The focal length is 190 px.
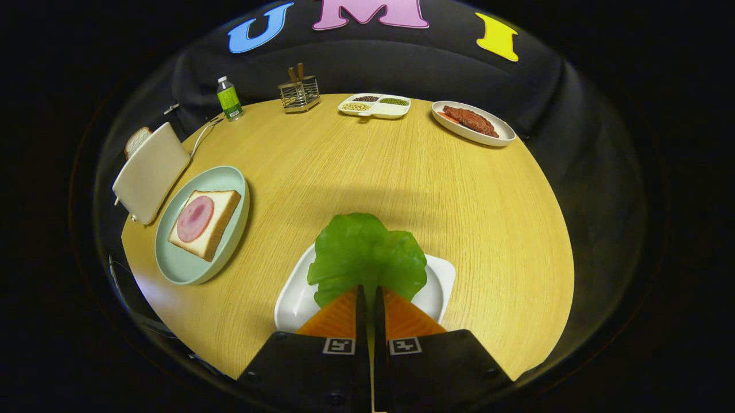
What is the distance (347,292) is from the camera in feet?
0.43

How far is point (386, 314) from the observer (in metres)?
0.10

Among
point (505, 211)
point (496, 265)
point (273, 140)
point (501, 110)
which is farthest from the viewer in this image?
point (501, 110)

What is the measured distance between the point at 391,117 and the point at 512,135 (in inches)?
10.66

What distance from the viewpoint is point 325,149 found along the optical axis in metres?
0.29

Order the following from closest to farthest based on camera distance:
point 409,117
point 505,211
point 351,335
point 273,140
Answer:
point 351,335
point 505,211
point 273,140
point 409,117

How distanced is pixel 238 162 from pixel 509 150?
22.04 inches

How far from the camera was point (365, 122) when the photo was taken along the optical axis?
0.35 meters

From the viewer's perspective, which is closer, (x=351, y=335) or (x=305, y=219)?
(x=351, y=335)

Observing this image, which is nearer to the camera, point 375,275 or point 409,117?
point 375,275

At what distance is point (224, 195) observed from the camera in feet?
0.65

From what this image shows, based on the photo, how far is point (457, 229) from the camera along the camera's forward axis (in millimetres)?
202

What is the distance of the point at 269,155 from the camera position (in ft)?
0.95

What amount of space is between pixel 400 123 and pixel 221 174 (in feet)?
1.17

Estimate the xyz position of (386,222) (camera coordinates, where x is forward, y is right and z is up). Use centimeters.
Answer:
(20.9, 1.4, -1.0)

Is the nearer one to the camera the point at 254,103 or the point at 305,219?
the point at 305,219

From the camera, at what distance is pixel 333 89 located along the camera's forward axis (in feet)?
1.65

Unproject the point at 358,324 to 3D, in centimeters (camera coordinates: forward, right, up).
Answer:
(8.8, -0.9, -7.1)

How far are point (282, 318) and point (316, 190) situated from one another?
0.18m

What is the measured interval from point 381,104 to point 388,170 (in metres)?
0.24

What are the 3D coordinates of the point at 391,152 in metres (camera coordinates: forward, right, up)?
(0.284, 0.029, 0.113)

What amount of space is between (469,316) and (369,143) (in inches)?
12.42

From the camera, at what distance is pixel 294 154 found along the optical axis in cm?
28.8
